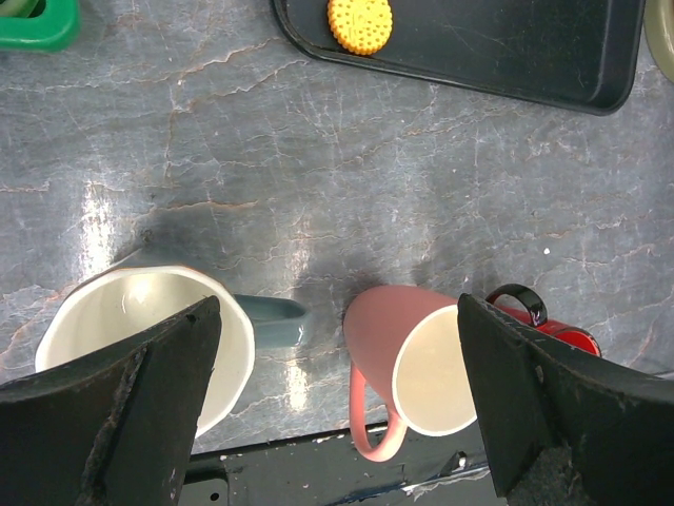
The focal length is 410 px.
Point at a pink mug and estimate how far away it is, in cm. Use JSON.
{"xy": [401, 329], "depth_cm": 24.0}
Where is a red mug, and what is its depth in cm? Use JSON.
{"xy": [537, 306], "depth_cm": 30.2}
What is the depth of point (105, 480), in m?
0.079
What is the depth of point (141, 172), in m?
0.260
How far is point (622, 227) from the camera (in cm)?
44.1
